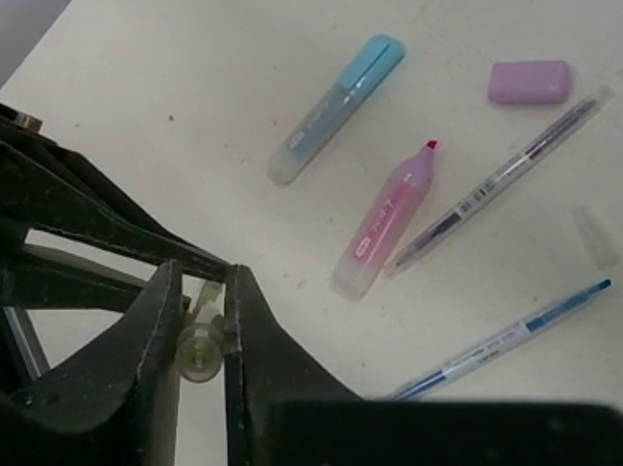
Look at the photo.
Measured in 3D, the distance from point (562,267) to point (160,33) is 15.7 in.
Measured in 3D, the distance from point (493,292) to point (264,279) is 5.8 in.
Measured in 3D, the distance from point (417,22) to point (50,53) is 16.2 in.
